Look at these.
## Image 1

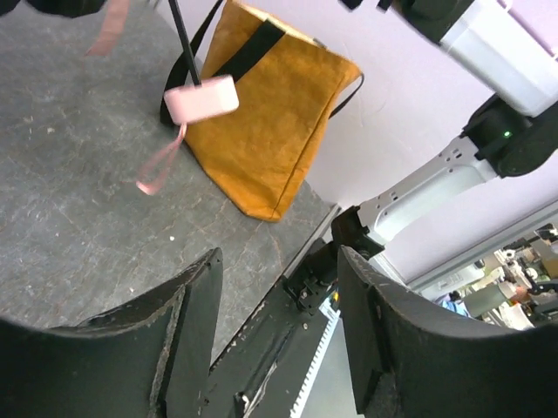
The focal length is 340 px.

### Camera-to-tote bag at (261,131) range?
Roughly 56.2cm.

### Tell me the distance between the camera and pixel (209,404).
Roughly 36.2cm.

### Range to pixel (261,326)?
Roughly 47.5cm.

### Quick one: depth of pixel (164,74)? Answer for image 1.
Roughly 70.0cm.

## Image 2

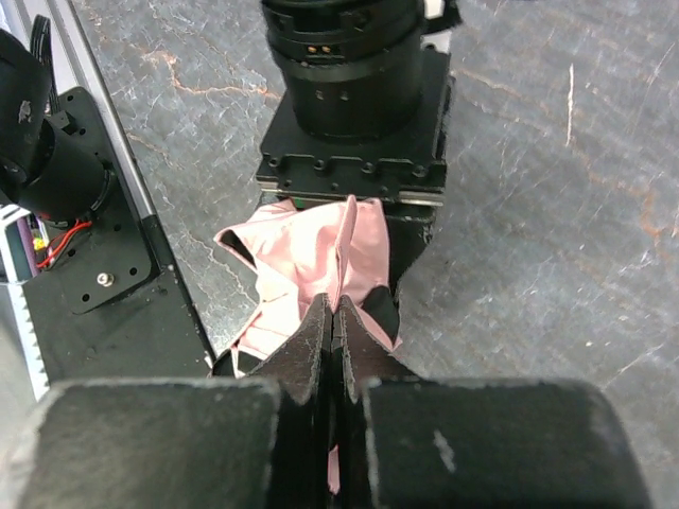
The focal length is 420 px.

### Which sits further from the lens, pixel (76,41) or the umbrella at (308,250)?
Pixel (76,41).

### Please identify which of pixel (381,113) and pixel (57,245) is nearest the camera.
Pixel (381,113).

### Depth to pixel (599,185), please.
Roughly 28.3cm.

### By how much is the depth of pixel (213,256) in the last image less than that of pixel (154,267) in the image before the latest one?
10.7cm.

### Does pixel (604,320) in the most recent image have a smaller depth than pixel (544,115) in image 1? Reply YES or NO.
YES.

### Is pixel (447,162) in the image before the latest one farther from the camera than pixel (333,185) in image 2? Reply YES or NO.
YES.

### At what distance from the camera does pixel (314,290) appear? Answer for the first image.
Roughly 58.9cm.

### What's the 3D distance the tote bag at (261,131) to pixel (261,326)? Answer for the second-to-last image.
Roughly 30.6cm.

